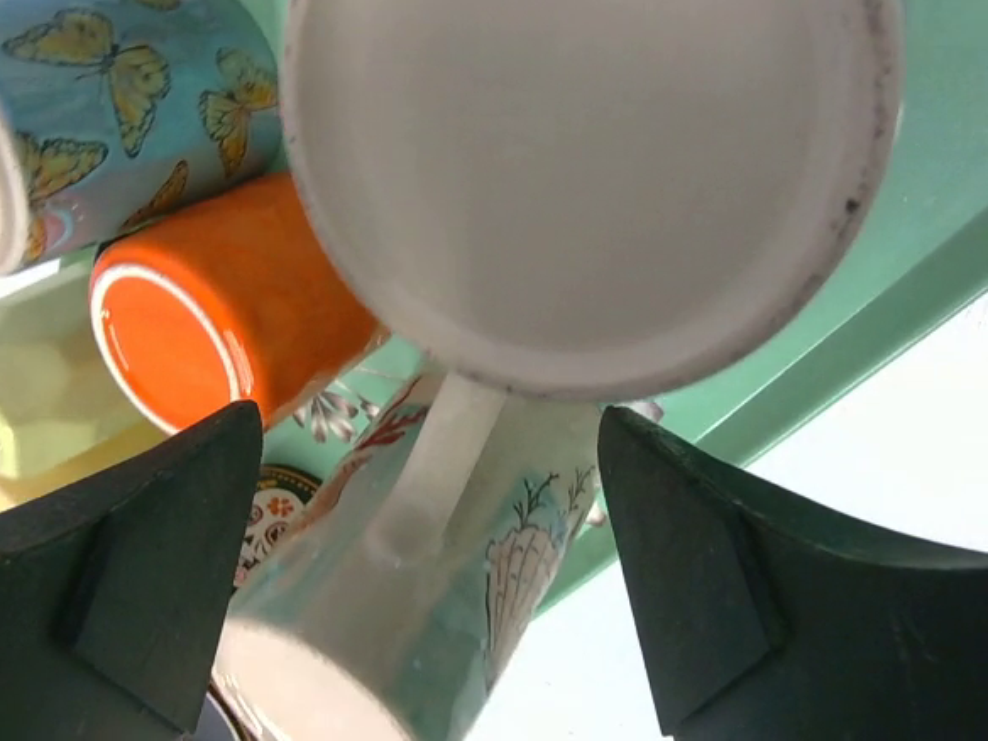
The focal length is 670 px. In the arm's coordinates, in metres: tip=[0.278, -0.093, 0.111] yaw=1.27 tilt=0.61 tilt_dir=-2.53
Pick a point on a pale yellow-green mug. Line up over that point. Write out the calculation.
Pale yellow-green mug: at (7, 403)
Where the gripper would land: (583, 255)
Offset right in the image ≈ -0.194 m
Offset up in the image ≈ -0.064 m
Image right, in the arm's axes = (cos(yaw), sin(yaw)) = (cos(1.27), sin(1.27)) = (0.296, 0.955)
Image up, in the arm's axes = (-sin(yaw), cos(yaw)) = (-0.955, 0.296)
Move = offset right * image right + offset up * image up = -0.194 * (0.296, 0.955) + (-0.064) * (-0.955, 0.296) = (0.004, -0.204) m
Goal = tip + move = (0.278, -0.093) + (0.004, -0.204) = (0.282, -0.297) m
Length of the move = sqrt(0.004^2 + (-0.204)^2) = 0.204 m
Lined up to begin with (within 0.02 m)? 0.204 >= 0.02, so no
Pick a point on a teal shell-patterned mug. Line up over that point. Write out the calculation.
Teal shell-patterned mug: at (481, 572)
Where the gripper would land: (583, 255)
Offset right in the image ≈ 0.008 m (measured parallel to the ground, though from here the point appears left of the landing spot)
Offset up in the image ≈ -0.062 m
Image right, in the arm's axes = (cos(yaw), sin(yaw)) = (cos(1.27), sin(1.27)) = (0.296, 0.955)
Image up, in the arm's axes = (-sin(yaw), cos(yaw)) = (-0.955, 0.296)
Move = offset right * image right + offset up * image up = 0.008 * (0.296, 0.955) + (-0.062) * (-0.955, 0.296) = (0.062, -0.011) m
Goal = tip + move = (0.278, -0.093) + (0.062, -0.011) = (0.340, -0.104) m
Length of the move = sqrt(0.062^2 + (-0.011)^2) = 0.063 m
Lined up to begin with (within 0.02 m)? 0.063 >= 0.02, so no
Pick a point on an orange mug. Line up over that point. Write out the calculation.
Orange mug: at (219, 310)
Where the gripper would land: (583, 255)
Offset right in the image ≈ -0.090 m
Offset up in the image ≈ -0.007 m
Image right, in the arm's axes = (cos(yaw), sin(yaw)) = (cos(1.27), sin(1.27)) = (0.296, 0.955)
Image up, in the arm's axes = (-sin(yaw), cos(yaw)) = (-0.955, 0.296)
Move = offset right * image right + offset up * image up = -0.090 * (0.296, 0.955) + (-0.007) * (-0.955, 0.296) = (-0.020, -0.088) m
Goal = tip + move = (0.278, -0.093) + (-0.020, -0.088) = (0.258, -0.181) m
Length of the move = sqrt((-0.020)^2 + (-0.088)^2) = 0.090 m
Lined up to begin with (within 0.02 m)? 0.090 >= 0.02, so no
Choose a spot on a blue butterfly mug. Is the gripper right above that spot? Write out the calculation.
Blue butterfly mug: at (83, 107)
Where the gripper would land: (583, 255)
Offset right in the image ≈ -0.131 m
Offset up in the image ≈ 0.051 m
Image right, in the arm's axes = (cos(yaw), sin(yaw)) = (cos(1.27), sin(1.27)) = (0.296, 0.955)
Image up, in the arm's axes = (-sin(yaw), cos(yaw)) = (-0.955, 0.296)
Move = offset right * image right + offset up * image up = -0.131 * (0.296, 0.955) + 0.051 * (-0.955, 0.296) = (-0.087, -0.110) m
Goal = tip + move = (0.278, -0.093) + (-0.087, -0.110) = (0.191, -0.203) m
Length of the move = sqrt((-0.087)^2 + (-0.110)^2) = 0.140 m
Lined up (within 0.02 m)? 0.140 >= 0.02, so no
